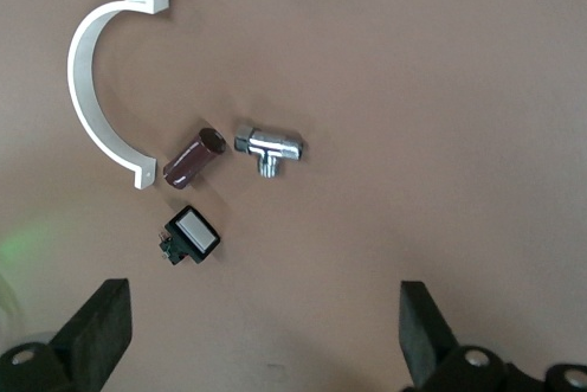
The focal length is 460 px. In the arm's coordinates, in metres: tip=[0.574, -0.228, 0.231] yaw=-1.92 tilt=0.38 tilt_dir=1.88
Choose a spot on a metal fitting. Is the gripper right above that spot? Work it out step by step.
Metal fitting: pixel (268, 149)
Going straight down, the gripper lands at: (366, 120)
Gap right in the picture ≈ -0.081 m
Gap up in the picture ≈ -0.026 m
Picture right, in the arm's axes = (cos(yaw), sin(yaw)) = (cos(-1.92), sin(-1.92)) = (-0.342, -0.940)
Picture up, in the arm's axes = (-sin(yaw), cos(yaw)) = (0.940, -0.342)
Move = gap right × picture right + gap up × picture up = -0.081 × (-0.342, -0.940) + (-0.026) × (0.940, -0.342) = (0.003, 0.085) m
New position = tip + move = (0.574, -0.228) + (0.003, 0.085) = (0.577, -0.143) m
Length of the move = √(0.003² + 0.085²) = 0.085 m
Lined up (within 0.02 m)? 0.085 ≥ 0.02, so no
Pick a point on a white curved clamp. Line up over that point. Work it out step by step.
White curved clamp: pixel (82, 82)
Going straight down, the gripper lands at: (366, 120)
Gap right in the picture ≈ -0.272 m
Gap up in the picture ≈ 0.023 m
Picture right, in the arm's axes = (cos(yaw), sin(yaw)) = (cos(-1.92), sin(-1.92)) = (-0.342, -0.940)
Picture up, in the arm's axes = (-sin(yaw), cos(yaw)) = (0.940, -0.342)
Move = gap right × picture right + gap up × picture up = -0.272 × (-0.342, -0.940) + 0.023 × (0.940, -0.342) = (0.115, 0.248) m
New position = tip + move = (0.574, -0.228) + (0.115, 0.248) = (0.689, 0.020) m
Length of the move = √(0.115² + 0.248²) = 0.273 m
Lined up already (within 0.02 m)? 0.273 ≥ 0.02, so no
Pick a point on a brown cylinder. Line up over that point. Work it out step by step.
Brown cylinder: pixel (193, 156)
Going straight down, the gripper lands at: (366, 120)
Gap right in the picture ≈ -0.151 m
Gap up in the picture ≈ -0.038 m
Picture right, in the arm's axes = (cos(yaw), sin(yaw)) = (cos(-1.92), sin(-1.92)) = (-0.342, -0.940)
Picture up, in the arm's axes = (-sin(yaw), cos(yaw)) = (0.940, -0.342)
Move = gap right × picture right + gap up × picture up = -0.151 × (-0.342, -0.940) + (-0.038) × (0.940, -0.342) = (0.016, 0.155) m
New position = tip + move = (0.574, -0.228) + (0.016, 0.155) = (0.590, -0.073) m
Length of the move = √(0.016² + 0.155²) = 0.156 m
Lined up already (within 0.02 m)? 0.156 ≥ 0.02, so no
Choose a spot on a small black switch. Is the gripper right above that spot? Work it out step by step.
Small black switch: pixel (189, 236)
Going straight down, the gripper lands at: (366, 120)
Gap right in the picture ≈ -0.164 m
Gap up in the picture ≈ -0.122 m
Picture right, in the arm's axes = (cos(yaw), sin(yaw)) = (cos(-1.92), sin(-1.92)) = (-0.342, -0.940)
Picture up, in the arm's axes = (-sin(yaw), cos(yaw)) = (0.940, -0.342)
Move = gap right × picture right + gap up × picture up = -0.164 × (-0.342, -0.940) + (-0.122) × (0.940, -0.342) = (-0.059, 0.196) m
New position = tip + move = (0.574, -0.228) + (-0.059, 0.196) = (0.515, -0.032) m
Length of the move = √((-0.059)² + 0.196²) = 0.205 m
Lined up (within 0.02 m)? 0.205 ≥ 0.02, so no
